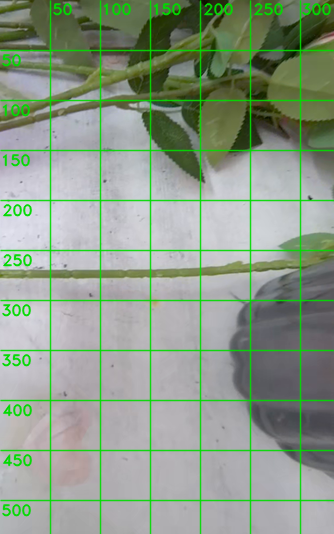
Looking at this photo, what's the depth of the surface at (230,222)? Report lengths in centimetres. 21.9 cm
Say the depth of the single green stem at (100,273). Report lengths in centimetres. 17.3 cm
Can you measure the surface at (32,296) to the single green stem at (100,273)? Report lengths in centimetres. 4.0 cm
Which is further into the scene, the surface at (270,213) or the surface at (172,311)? The surface at (270,213)
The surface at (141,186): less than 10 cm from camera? No
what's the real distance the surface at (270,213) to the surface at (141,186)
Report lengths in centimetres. 9.0 cm
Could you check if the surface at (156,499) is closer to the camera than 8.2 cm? No
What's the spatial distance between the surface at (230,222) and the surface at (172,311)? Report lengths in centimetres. 7.7 cm
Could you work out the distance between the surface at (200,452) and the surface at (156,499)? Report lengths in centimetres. 3.1 cm
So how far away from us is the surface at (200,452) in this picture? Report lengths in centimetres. 16.5 cm
